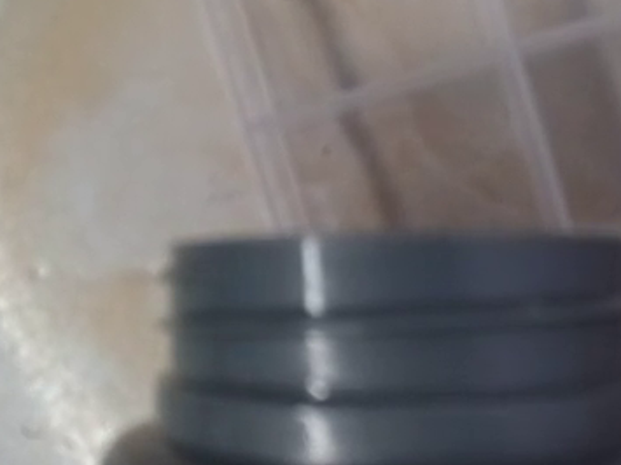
viewer distance to the point at [466, 49] (inches) = 4.5
the point at [592, 151] depth value (inches) = 4.5
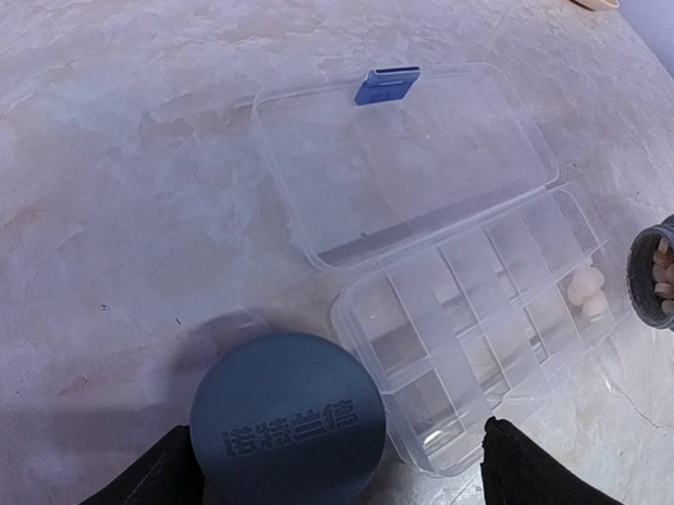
viewer distance to the point at [491, 109] (inches) = 7.2
the point at [488, 405] depth value (inches) = 4.8
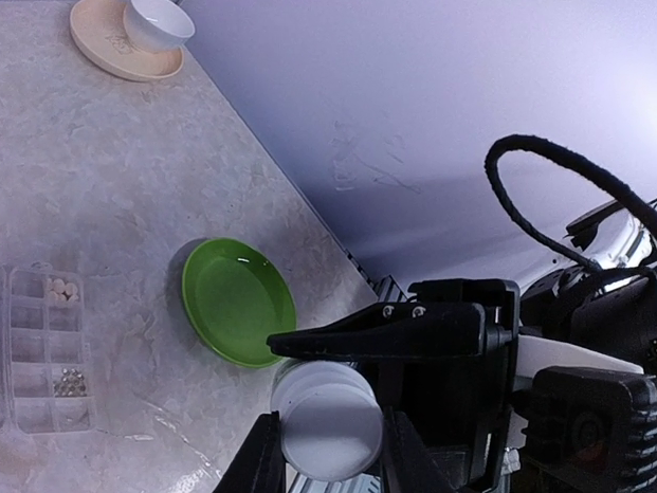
viewer distance to the point at [467, 171] (inches) = 23.7
the point at [238, 394] depth value (inches) = 13.6
